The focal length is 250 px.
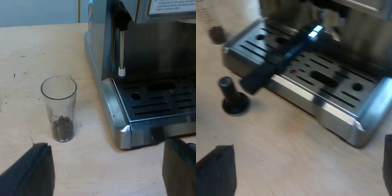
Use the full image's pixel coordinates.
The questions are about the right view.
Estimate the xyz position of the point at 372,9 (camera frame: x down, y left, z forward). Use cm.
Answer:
(-8.5, -7.6, 24.2)

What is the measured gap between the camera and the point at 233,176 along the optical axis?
0.105 meters

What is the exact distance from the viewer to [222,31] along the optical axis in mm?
575

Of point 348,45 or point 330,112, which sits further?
point 348,45

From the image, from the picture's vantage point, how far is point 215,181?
0.289ft

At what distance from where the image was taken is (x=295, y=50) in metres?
0.331

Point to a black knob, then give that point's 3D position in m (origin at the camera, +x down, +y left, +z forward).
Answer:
[232, 97], at (-0.001, 0.108, 0.444)

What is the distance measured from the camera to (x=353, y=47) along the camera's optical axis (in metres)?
0.443

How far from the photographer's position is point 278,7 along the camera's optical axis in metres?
0.501

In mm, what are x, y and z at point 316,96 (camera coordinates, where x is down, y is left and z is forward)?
(-3, -38, 412)

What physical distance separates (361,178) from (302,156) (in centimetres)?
9.8

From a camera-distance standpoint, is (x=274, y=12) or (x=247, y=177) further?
(x=274, y=12)

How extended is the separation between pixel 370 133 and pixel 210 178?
0.332 m

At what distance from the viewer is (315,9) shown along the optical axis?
1.119ft

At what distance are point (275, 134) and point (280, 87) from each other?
0.084 m

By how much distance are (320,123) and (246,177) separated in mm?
151

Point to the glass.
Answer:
(215,33)

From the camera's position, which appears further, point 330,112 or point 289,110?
point 289,110

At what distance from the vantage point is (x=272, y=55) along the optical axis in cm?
32.5
